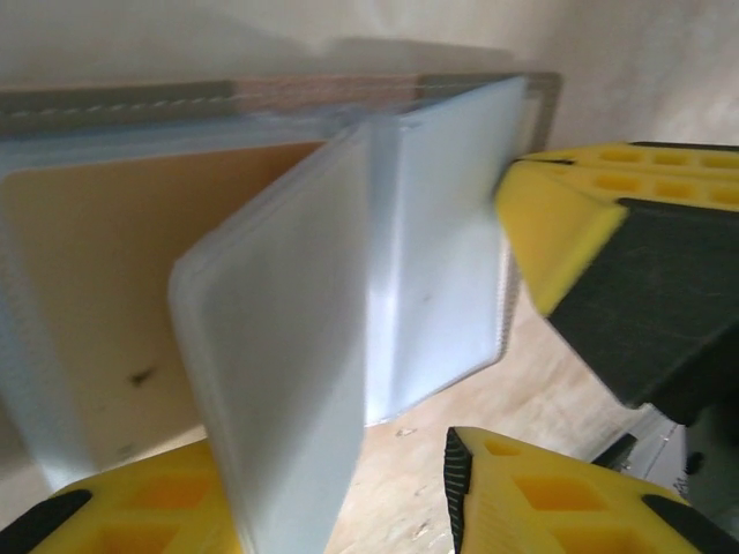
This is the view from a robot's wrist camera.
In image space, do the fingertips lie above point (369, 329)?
No.
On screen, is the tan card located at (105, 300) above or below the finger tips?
Above.
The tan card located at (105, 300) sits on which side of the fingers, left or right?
Left.
